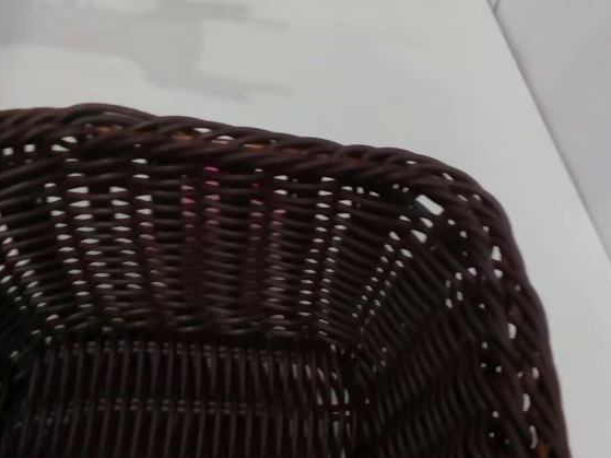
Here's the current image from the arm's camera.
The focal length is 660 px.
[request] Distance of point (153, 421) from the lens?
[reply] 28.3 centimeters
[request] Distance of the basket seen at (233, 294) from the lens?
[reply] 29.4 centimeters
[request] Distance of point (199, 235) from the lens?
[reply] 26.2 centimeters
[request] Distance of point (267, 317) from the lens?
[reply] 30.7 centimeters
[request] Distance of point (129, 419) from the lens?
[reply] 28.2 centimeters
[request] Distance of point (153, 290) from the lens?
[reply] 28.9 centimeters
